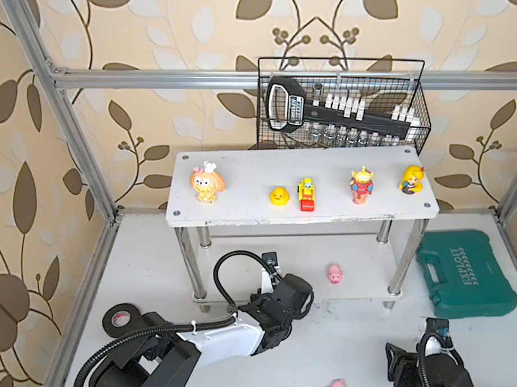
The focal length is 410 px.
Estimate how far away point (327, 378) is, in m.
0.896
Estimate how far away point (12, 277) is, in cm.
83.4
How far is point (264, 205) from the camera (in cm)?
76.1
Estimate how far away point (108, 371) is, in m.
0.501
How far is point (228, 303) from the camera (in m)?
0.778
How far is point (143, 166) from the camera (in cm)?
113.3
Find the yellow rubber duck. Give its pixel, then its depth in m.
(279, 196), 0.739 m
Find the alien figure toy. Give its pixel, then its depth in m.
(362, 184), 0.719 m
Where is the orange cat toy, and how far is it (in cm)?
(206, 183), 72.5 cm
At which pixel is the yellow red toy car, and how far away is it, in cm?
(306, 188), 75.0 cm
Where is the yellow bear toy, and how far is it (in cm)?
(411, 182), 76.0 cm
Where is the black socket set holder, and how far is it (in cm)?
(289, 108), 87.1 cm
